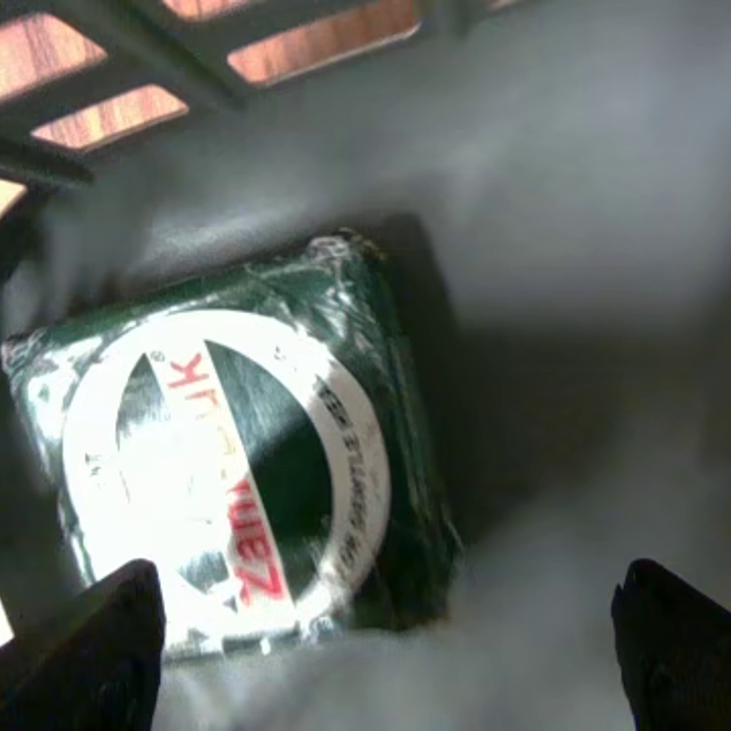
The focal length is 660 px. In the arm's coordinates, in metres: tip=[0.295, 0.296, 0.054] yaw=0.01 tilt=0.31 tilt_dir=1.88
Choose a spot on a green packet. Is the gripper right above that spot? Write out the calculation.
Green packet: at (220, 399)
Going straight down, the gripper lands at: (389, 543)
Error right in the image ≈ -0.030 m
Error up in the image ≈ 0.025 m
Image right, in the arm's axes = (cos(yaw), sin(yaw)) = (cos(0.01), sin(0.01)) = (1.000, 0.010)
Image up, in the arm's axes = (-sin(yaw), cos(yaw)) = (-0.010, 1.000)
Move = error right * image right + error up * image up = -0.030 * (1.000, 0.010) + 0.025 * (-0.010, 1.000) = (-0.030, 0.025) m
Goal = tip + move = (0.295, 0.296) + (-0.030, 0.025) = (0.265, 0.321) m
Length of the move = sqrt((-0.030)^2 + 0.025^2) = 0.039 m
Lined up (within 0.02 m)? 0.039 >= 0.02, so no
